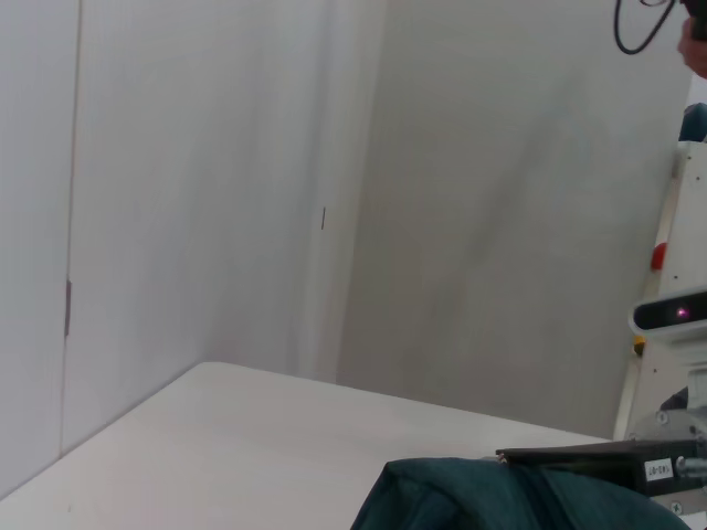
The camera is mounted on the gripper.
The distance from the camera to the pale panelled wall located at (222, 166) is 68 cm.
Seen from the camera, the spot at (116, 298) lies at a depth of 54 cm.
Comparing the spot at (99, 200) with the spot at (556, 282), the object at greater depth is the spot at (556, 282).
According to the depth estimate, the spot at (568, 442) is 71 cm from the camera.
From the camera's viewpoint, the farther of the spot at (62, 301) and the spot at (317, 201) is the spot at (317, 201).
